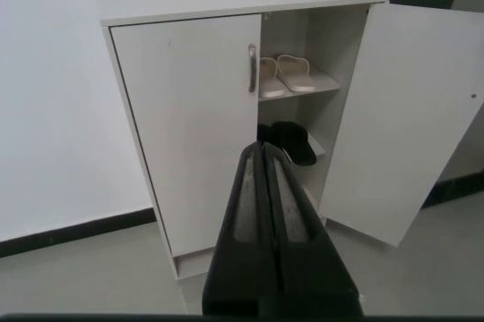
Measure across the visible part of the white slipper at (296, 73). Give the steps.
Physical span ≈ 7.2 cm
Endpoints: (278, 73), (308, 73)
Span in pixels = 308 − 278 = 30 px
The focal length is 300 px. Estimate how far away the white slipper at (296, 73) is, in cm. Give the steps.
Depth = focal length × physical span ÷ span in pixels = 300 × 7.2 ÷ 30 = 72.0 cm
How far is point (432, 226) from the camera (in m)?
1.005
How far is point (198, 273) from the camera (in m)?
0.857
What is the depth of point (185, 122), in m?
0.516
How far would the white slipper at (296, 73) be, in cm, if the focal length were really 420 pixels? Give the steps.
Depth = focal length × physical span ÷ span in pixels = 420 × 7.2 ÷ 30 = 100.8 cm
